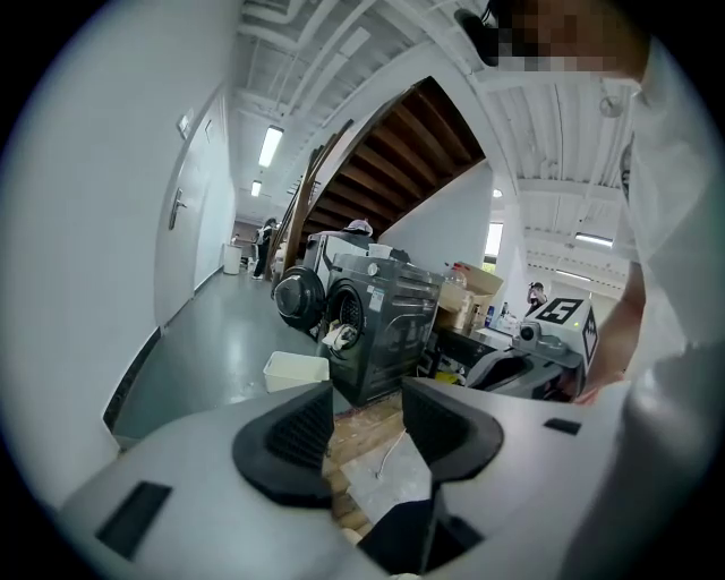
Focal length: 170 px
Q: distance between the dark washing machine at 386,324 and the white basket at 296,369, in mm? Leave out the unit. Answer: 708
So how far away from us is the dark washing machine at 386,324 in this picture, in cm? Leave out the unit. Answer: 82.9
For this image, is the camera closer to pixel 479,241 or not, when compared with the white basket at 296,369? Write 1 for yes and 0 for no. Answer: 0
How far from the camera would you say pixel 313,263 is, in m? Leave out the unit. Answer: 1.598
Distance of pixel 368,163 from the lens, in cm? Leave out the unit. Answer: 164.3
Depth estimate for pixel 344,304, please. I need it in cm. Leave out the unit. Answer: 115.2
